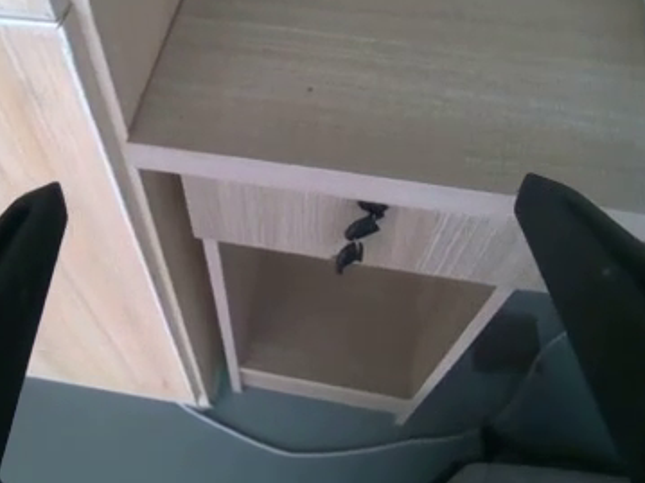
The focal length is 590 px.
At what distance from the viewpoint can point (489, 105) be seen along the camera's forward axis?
417 millimetres

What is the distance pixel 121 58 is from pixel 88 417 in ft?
2.518

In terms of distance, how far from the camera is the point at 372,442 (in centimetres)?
97.0

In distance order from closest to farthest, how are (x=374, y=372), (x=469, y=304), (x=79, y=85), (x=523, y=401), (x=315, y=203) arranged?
(x=79, y=85)
(x=315, y=203)
(x=469, y=304)
(x=374, y=372)
(x=523, y=401)

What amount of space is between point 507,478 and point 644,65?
2.272 feet

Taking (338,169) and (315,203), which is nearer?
(338,169)

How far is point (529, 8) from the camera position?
0.474 metres

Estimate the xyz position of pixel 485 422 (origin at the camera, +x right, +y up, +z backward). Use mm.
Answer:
(258, -292, -1006)

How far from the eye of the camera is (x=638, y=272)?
10.5 centimetres

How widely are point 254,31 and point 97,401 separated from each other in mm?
747

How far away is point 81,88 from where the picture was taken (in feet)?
1.033

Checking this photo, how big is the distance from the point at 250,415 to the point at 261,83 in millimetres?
692

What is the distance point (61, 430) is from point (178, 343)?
40.4 centimetres

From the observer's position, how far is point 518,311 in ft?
3.649

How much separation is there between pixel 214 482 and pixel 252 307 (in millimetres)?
277

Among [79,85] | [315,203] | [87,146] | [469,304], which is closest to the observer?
[79,85]

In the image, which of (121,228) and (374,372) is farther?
(374,372)

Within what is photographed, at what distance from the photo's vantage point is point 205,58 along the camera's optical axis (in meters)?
0.417

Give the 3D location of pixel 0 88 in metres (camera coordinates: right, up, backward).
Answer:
(-0.189, 0.090, -0.319)

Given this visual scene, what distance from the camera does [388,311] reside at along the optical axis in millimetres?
961

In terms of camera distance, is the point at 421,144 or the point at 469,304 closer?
the point at 421,144

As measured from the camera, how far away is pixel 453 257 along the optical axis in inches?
18.84

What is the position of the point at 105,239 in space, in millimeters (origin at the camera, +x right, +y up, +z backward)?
(-179, 1, -463)
